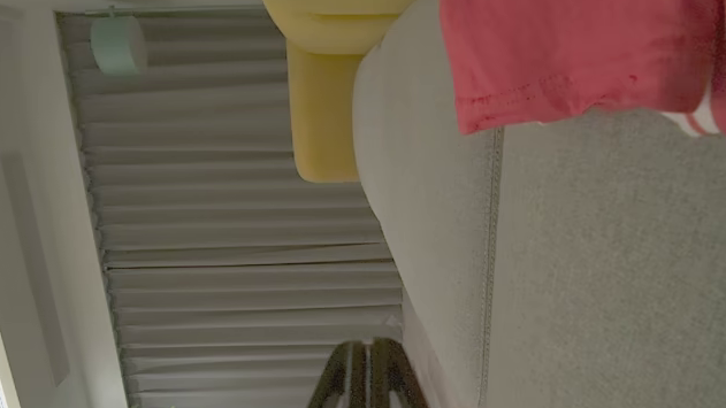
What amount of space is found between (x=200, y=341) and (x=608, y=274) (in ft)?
13.149

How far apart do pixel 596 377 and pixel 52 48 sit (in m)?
3.887

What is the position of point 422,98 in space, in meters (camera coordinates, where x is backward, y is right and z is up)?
(-0.792, 0.079, 0.136)

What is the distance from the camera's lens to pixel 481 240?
0.586m

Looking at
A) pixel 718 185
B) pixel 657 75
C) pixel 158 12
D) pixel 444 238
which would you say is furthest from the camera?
pixel 158 12

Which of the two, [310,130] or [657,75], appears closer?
[657,75]

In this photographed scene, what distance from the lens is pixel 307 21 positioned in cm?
165.4

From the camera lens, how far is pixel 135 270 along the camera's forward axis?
3802 millimetres

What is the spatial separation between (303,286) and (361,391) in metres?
3.854

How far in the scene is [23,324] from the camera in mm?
3298

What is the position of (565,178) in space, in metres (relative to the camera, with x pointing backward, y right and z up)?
(-0.264, 0.092, 0.011)

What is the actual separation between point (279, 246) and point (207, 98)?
1011 mm

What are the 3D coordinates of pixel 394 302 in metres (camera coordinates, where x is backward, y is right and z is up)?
(-3.913, 0.218, -0.688)

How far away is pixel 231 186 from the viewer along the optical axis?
3.745 m

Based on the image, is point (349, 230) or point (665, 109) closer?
point (665, 109)

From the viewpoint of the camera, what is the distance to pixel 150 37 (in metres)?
3.573

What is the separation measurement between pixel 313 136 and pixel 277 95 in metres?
0.909

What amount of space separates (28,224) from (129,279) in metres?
0.689

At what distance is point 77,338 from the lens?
12.452 feet

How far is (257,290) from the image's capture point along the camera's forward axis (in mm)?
3871

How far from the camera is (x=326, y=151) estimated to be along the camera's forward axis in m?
2.894

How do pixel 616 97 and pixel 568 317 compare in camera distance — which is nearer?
pixel 616 97

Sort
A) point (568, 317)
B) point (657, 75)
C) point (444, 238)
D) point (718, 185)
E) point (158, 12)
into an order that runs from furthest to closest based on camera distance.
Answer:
point (158, 12), point (444, 238), point (568, 317), point (718, 185), point (657, 75)
